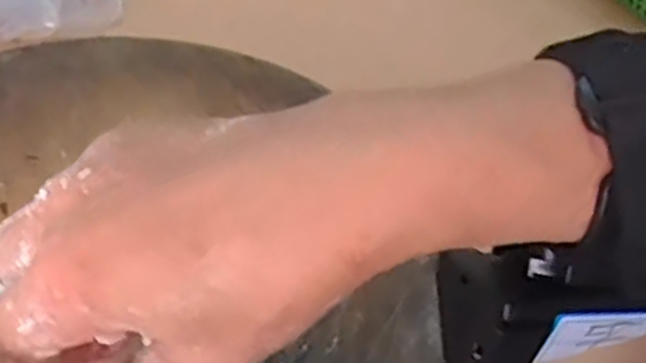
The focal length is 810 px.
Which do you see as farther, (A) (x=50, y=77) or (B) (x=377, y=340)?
(A) (x=50, y=77)

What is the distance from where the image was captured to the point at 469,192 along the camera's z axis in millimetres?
193

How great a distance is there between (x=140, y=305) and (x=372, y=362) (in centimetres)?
16.9

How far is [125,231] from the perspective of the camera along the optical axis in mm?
199

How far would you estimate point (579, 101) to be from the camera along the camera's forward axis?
19.8cm

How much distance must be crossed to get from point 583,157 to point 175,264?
0.333 ft

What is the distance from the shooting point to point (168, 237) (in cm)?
19.8

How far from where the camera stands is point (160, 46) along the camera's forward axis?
1.576ft

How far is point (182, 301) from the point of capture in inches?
7.84

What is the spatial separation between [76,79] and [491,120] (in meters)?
0.319

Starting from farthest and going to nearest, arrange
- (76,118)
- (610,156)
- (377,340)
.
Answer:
(76,118)
(377,340)
(610,156)

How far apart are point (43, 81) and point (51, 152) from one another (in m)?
0.059

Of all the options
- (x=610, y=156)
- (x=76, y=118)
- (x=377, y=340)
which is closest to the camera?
(x=610, y=156)

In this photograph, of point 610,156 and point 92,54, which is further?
point 92,54

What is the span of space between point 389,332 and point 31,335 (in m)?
0.183

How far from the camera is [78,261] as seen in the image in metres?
0.198

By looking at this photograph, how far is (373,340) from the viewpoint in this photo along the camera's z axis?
13.97 inches

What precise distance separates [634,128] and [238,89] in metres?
0.298

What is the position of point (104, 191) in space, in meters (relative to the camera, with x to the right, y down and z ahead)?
(-0.057, 0.003, 0.209)

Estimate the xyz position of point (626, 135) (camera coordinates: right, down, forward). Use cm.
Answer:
(7.2, -1.1, 19.4)

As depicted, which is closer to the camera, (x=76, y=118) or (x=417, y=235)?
(x=417, y=235)

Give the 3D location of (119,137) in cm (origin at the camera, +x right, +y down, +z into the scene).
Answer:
(-5.7, -1.2, 22.5)

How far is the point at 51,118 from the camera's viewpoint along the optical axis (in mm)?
436
